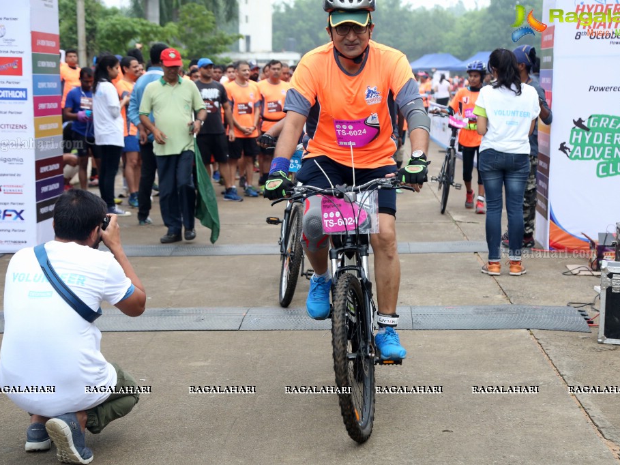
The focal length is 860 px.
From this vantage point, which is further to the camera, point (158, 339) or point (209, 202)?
point (209, 202)

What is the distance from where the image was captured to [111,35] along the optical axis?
1110 inches

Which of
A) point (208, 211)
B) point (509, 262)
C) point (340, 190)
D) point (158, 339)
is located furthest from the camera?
point (208, 211)

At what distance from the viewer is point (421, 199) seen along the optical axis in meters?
12.6

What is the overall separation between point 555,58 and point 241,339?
431 cm

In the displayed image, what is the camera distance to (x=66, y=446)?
3766mm

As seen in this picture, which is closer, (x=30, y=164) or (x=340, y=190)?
(x=340, y=190)

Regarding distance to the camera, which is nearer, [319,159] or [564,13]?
[319,159]

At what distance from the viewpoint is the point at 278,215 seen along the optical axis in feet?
37.0

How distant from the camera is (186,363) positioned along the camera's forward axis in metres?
5.31

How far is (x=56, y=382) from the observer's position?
3.76 meters

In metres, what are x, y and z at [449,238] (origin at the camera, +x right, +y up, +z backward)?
(1.53, -0.07, -9.34)

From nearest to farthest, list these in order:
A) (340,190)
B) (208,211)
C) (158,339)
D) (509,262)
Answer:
(340,190)
(158,339)
(509,262)
(208,211)

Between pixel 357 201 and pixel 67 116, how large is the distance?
7730 millimetres

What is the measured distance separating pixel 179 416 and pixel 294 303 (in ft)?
7.90

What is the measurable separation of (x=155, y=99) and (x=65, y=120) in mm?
2399

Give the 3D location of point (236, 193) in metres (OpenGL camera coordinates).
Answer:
(-1.10, 0.57, -12.77)

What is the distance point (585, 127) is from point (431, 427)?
4854mm

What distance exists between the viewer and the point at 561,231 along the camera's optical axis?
27.3 feet

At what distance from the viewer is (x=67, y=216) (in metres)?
3.83

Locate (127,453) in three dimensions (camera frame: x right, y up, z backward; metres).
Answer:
(-0.86, -1.04, -4.05)

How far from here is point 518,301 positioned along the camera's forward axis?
659 centimetres

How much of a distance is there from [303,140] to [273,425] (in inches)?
83.6
